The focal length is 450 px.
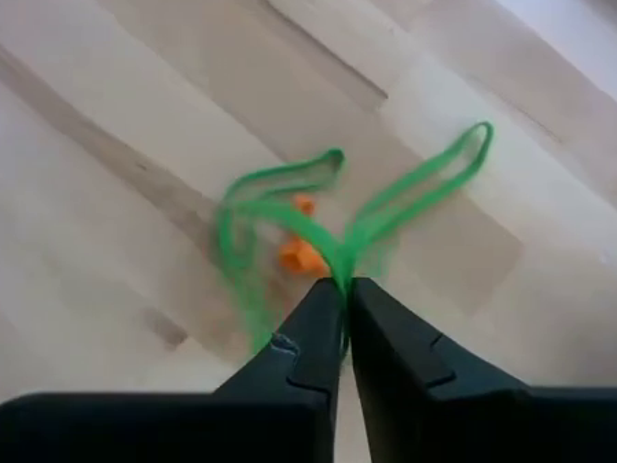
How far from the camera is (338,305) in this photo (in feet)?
0.291

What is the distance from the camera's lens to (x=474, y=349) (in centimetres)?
20.4

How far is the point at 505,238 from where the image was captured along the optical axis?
8.22 inches

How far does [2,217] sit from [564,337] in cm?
26.3

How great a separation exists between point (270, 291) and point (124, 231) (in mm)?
71

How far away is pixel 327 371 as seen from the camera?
0.063m

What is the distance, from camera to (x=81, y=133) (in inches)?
7.97

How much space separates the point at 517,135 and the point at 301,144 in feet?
0.342

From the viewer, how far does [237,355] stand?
199 mm

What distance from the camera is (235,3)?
21.1 centimetres

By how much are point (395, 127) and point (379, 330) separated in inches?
5.96

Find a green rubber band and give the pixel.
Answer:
(408, 187)

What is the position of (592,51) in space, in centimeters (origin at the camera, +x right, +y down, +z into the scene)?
(14.2, -9.0, 21.8)

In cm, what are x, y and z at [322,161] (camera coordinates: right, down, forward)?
(0.6, -3.3, 20.7)

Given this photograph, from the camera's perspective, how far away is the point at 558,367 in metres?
0.205
